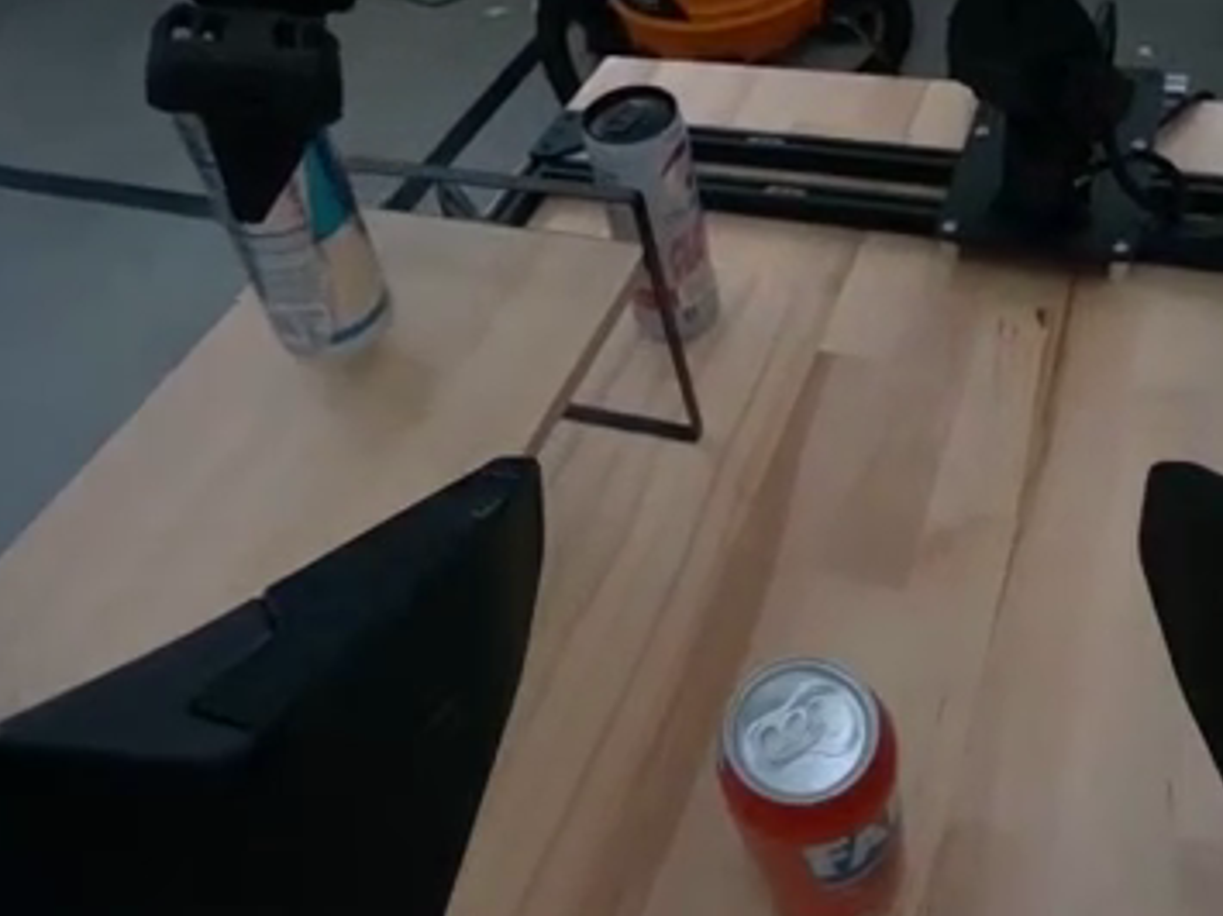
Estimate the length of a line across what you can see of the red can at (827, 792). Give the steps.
Actual size ≈ 5.8 cm
Edges: (725, 797), (894, 790)
Size in pixels = √((894 - 725)² + (797 - 790)²) = 169 px
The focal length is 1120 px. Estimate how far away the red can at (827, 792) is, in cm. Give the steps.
Depth = focal length × actual size / size in pixels = 1120 × 5.8 / 169 = 38.4 cm
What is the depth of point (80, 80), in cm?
304.2
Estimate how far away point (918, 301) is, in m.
0.711
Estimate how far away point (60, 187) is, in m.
2.659
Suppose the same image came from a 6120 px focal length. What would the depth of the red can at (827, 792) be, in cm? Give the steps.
Depth = focal length × actual size / size in pixels = 6120 × 5.8 / 169 = 210.0 cm
